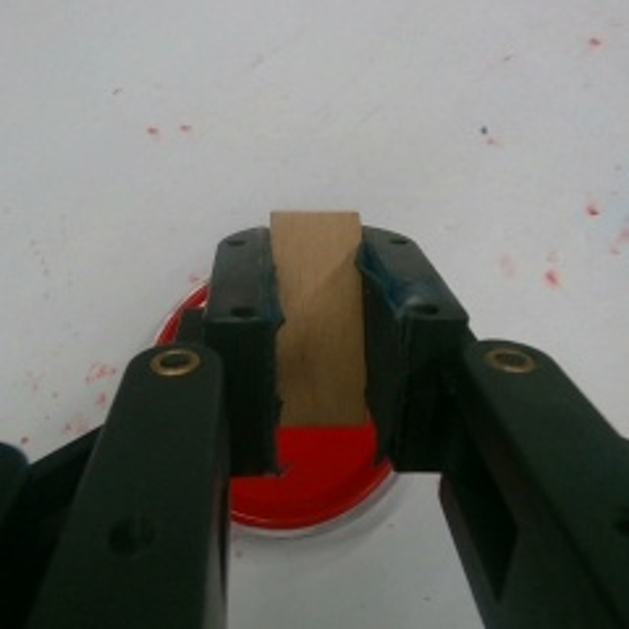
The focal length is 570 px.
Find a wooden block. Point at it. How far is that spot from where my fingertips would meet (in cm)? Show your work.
Where the fingertips would meet: at (308, 290), depth ≈ 10.8 cm
Wooden block: at (315, 237), depth ≈ 10.6 cm
Ahead = object depth − fingertip depth = 10.6 − 10.8 = -0.2 cm
Right of the fingertips ≈ 0.1 cm
Down from the fingertips ≈ -1.0 cm
Distance = √(ahead² + right² + down²) = √((-0.2)² + 0.1² + (-1.0)²) = 1.0 cm
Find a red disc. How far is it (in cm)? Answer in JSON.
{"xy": [331, 478], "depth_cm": 15.2}
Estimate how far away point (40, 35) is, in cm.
22.4
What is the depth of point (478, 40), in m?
0.213
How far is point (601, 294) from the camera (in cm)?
18.0
